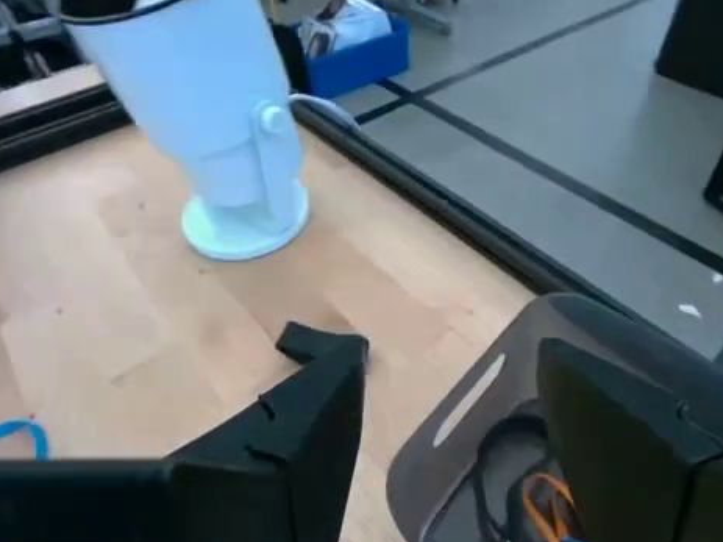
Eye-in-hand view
Measure the straight-line distance from the surface at column 392, row 64 to the surface at column 316, row 191. Report lengths in m. Round it. -> 2.15 metres
is the camera less than 0.24 metres away from the surface at column 316, row 191 -> no
In this photo, does the surface at column 138, row 433 lie less than 0.6 metres from the point the shot was taken from? -> yes
I need the actual distance from the surface at column 622, row 311 to the surface at column 391, row 253, not the on-screen one. Report lengths in m. Round it. -> 0.17 metres
How far is the surface at column 676, row 386 from the surface at column 138, row 433, in m? Round it. -> 0.29 metres
distance camera the surface at column 391, row 253
Report lengths in m. Round it. -> 0.38 metres
